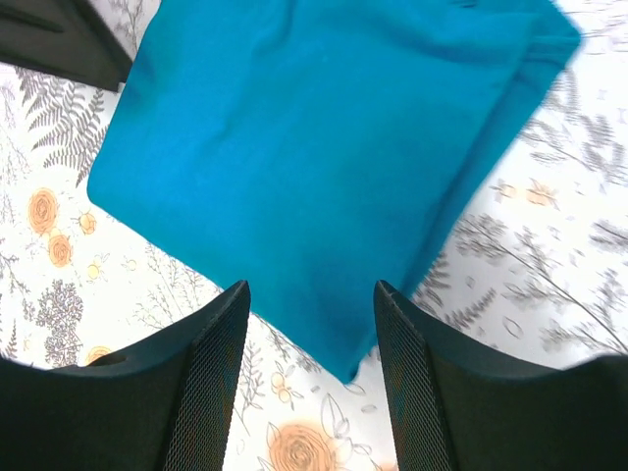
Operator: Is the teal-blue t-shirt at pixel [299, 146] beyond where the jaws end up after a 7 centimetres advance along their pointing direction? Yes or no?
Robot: yes
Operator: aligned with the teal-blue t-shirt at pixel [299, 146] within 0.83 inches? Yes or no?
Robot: yes
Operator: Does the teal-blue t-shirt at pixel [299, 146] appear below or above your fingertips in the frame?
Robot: above
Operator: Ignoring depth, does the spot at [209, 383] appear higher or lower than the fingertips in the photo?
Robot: lower
